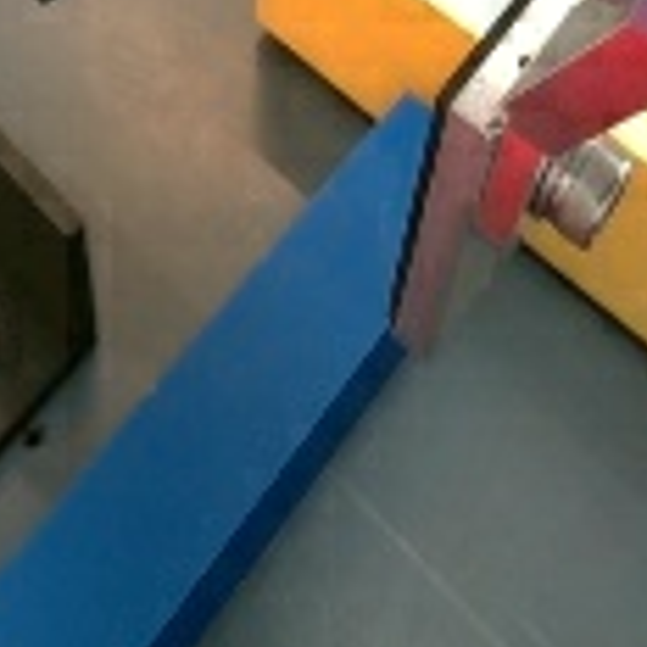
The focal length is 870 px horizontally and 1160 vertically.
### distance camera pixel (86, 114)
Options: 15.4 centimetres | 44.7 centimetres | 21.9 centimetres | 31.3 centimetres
31.3 centimetres

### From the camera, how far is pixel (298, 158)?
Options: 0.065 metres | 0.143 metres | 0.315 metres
0.315 metres

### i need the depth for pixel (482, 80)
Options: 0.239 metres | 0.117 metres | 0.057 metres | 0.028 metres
0.117 metres

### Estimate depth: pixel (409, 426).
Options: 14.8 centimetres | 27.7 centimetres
27.7 centimetres

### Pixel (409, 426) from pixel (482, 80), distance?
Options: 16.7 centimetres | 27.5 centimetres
16.7 centimetres

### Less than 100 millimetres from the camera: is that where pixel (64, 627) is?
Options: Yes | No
No

